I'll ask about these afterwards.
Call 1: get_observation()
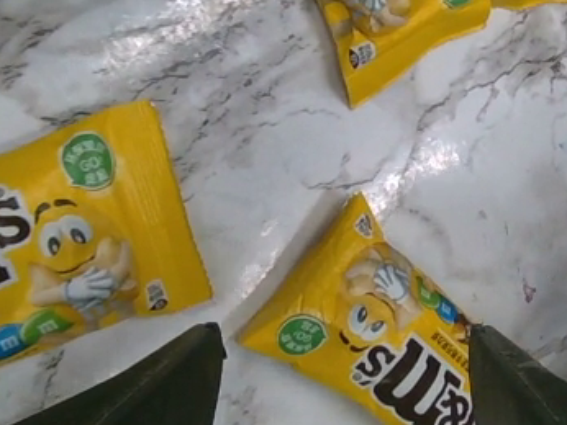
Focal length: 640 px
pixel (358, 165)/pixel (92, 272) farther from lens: pixel (358, 165)
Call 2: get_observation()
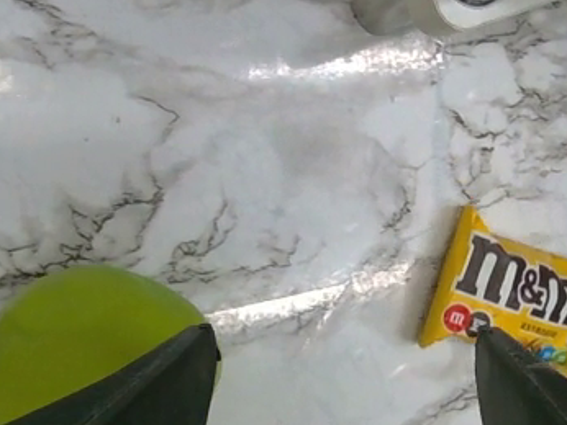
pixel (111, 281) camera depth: 0.190 meters
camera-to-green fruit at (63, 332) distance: 0.177 meters
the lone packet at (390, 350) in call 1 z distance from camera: 0.213 meters
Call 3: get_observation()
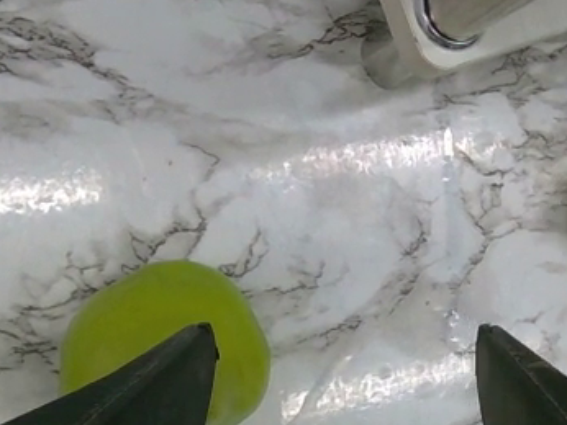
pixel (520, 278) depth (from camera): 0.314 meters
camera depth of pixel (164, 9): 0.278 meters
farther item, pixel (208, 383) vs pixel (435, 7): pixel (435, 7)
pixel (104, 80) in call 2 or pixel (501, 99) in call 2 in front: pixel (104, 80) in call 2
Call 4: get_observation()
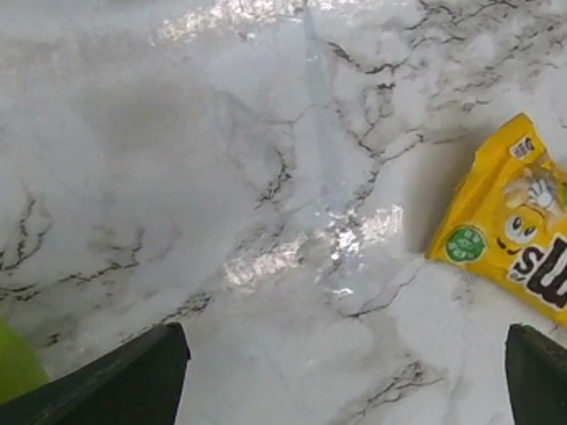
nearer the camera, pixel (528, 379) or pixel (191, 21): pixel (528, 379)
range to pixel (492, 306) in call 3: 0.310 meters
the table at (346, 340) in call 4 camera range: 0.241 meters
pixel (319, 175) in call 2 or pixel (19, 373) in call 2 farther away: pixel (319, 175) in call 2
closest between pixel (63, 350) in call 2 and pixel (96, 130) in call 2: pixel (63, 350) in call 2
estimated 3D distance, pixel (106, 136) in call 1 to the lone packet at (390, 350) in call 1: 0.112 meters
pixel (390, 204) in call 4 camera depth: 0.240 meters
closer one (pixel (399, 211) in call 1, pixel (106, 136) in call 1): pixel (106, 136) in call 1
